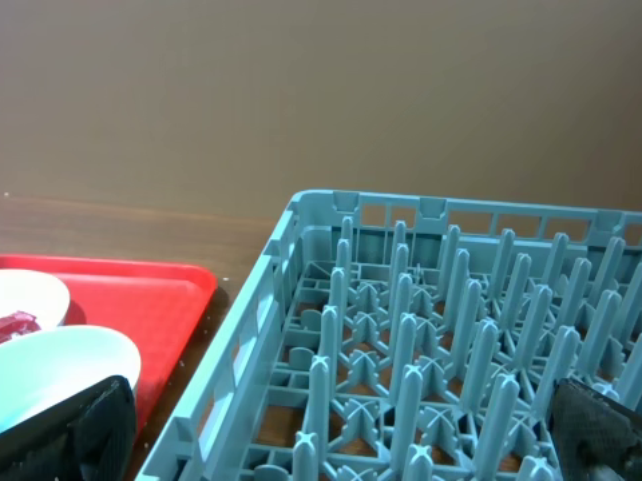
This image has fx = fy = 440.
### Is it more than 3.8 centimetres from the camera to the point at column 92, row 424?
yes

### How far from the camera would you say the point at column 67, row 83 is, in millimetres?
about 612 millimetres

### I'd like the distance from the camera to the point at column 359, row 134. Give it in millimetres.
about 570 millimetres

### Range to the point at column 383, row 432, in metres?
about 0.294 metres

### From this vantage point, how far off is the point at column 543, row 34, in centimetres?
about 48.3 centimetres

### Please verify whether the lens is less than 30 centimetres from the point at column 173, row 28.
no

